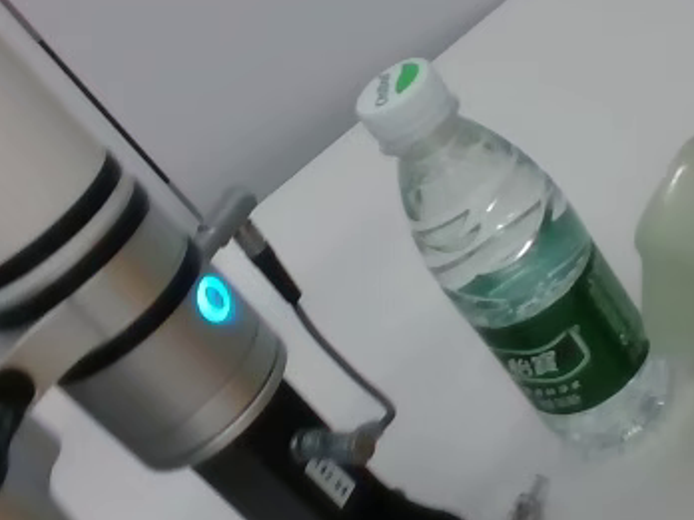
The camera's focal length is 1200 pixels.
Measure the width of the bottle from the image.
Answer:
Just about 5.7 cm.
Estimate the camera's range to the bottle.
Answer:
Estimated at 44.8 cm.
